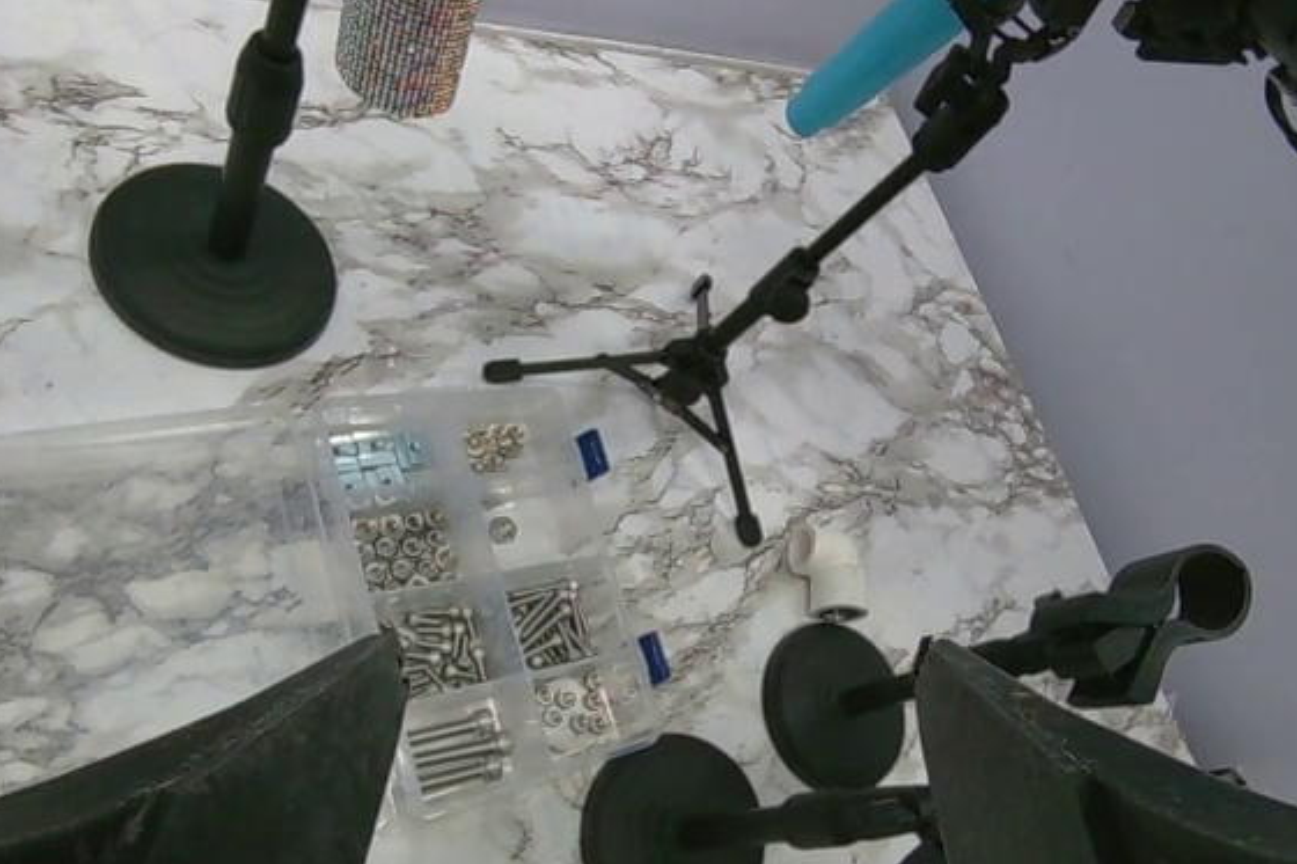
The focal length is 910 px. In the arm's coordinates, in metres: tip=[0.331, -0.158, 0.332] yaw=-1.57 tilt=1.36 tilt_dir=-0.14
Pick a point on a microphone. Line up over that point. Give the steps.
Microphone: at (404, 26)
Where the gripper would land: (284, 855)
Offset right in the image ≈ -0.050 m (measured in the arm's xy plane; from this camera angle, the point appears right of the landing spot)
Offset up in the image ≈ 0.213 m
Image right, in the arm's axes = (cos(yaw), sin(yaw)) = (cos(-1.57), sin(-1.57)) = (0.001, -1.000)
Image up, in the arm's axes = (-sin(yaw), cos(yaw)) = (1.000, 0.001)
Move = offset right × image right + offset up × image up = -0.050 × (0.001, -1.000) + 0.213 × (1.000, 0.001) = (0.213, 0.050) m
Goal = tip + move = (0.331, -0.158) + (0.213, 0.050) = (0.544, -0.108) m
Length of the move = √(0.213² + 0.050²) = 0.219 m
Lined up to begin with (within 0.02 m)? 0.219 ≥ 0.02, so no
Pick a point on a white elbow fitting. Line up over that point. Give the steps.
White elbow fitting: at (821, 557)
Where the gripper would land: (284, 855)
Offset right in the image ≈ 0.283 m
Offset up in the image ≈ 0.199 m
Image right, in the arm's axes = (cos(yaw), sin(yaw)) = (cos(-1.57), sin(-1.57)) = (0.001, -1.000)
Image up, in the arm's axes = (-sin(yaw), cos(yaw)) = (1.000, 0.001)
Move = offset right × image right + offset up × image up = 0.283 × (0.001, -1.000) + 0.199 × (1.000, 0.001) = (0.199, -0.283) m
Goal = tip + move = (0.331, -0.158) + (0.199, -0.283) = (0.530, -0.441) m
Length of the move = √(0.199² + (-0.283)²) = 0.346 m
Lined up to begin with (within 0.02 m)? 0.346 ≥ 0.02, so no
